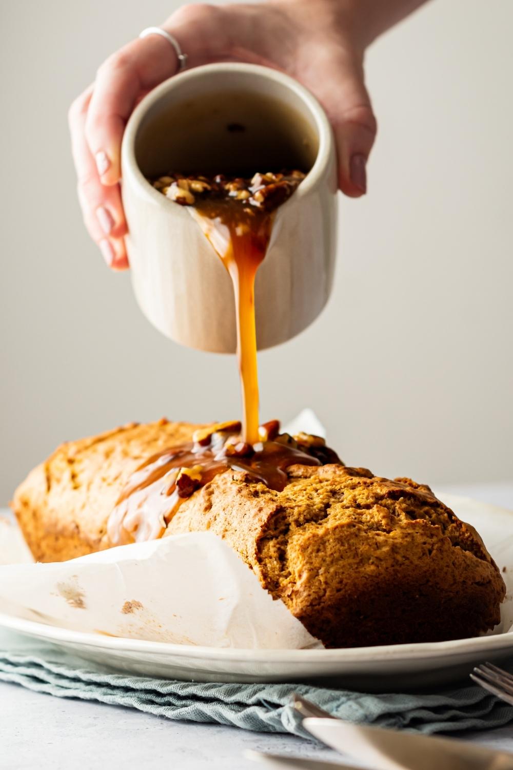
what is distance of the white pitcher to the camera 549 mm.
In this picture, how far from the camera is the spot at pixel 90,607? 442 mm.
How much distance separates the camera from the silver ring? 571 mm.
Along the viewing direction, how far away is the spot at pixel 264,607? 424 mm.
For this image, determine the depth of the cake crust. 435 mm.
Depth estimate for the chopped pecan at 213,429, please. 519 mm.
Between the white pitcher at 226,146 and the chopped pecan at 213,429, what's the distance? 112 mm.
